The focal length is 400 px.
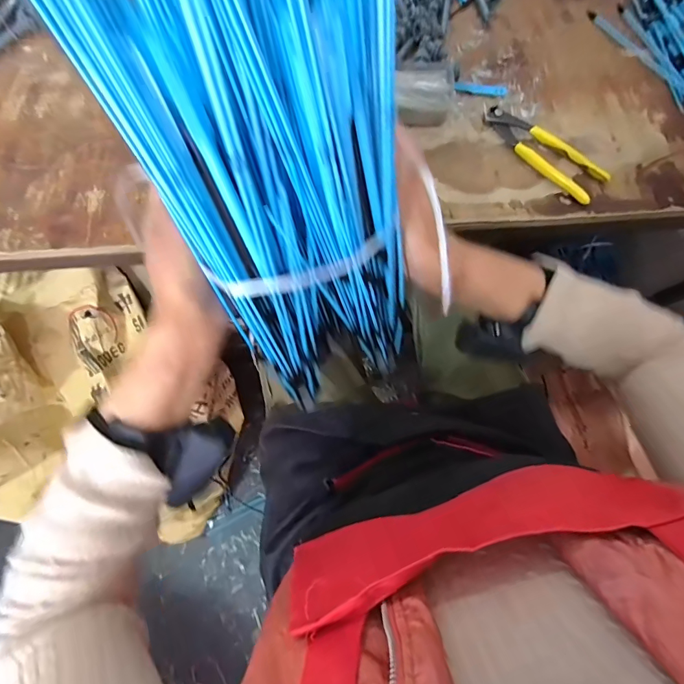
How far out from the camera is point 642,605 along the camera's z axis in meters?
0.174

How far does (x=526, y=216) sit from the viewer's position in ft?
1.499

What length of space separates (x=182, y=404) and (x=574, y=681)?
0.258 m

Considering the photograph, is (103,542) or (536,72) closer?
(103,542)

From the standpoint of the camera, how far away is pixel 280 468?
52.8cm

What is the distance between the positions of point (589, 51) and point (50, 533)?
79.5 centimetres

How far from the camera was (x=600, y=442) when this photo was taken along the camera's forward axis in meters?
0.784

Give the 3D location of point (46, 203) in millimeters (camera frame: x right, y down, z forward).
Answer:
(-351, -168, 480)

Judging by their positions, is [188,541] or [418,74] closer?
[418,74]

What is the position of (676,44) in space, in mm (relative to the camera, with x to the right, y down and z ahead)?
(448, -399, 494)

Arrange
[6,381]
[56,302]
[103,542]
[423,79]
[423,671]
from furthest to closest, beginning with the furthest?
[56,302]
[6,381]
[423,79]
[103,542]
[423,671]

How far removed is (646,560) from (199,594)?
1.198 metres

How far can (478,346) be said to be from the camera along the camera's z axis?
1.165 feet

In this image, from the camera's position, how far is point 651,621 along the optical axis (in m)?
0.167

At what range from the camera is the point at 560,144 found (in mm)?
469

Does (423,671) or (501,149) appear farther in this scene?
(501,149)

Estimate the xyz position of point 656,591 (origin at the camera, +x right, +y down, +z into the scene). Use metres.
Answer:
(0.137, 0.107, 0.178)

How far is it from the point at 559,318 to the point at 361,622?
0.257 meters

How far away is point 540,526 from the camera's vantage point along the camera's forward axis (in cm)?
22.4

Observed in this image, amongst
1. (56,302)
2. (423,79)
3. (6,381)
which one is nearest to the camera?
(423,79)

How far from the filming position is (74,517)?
0.917 feet

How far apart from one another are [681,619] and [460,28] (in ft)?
2.185
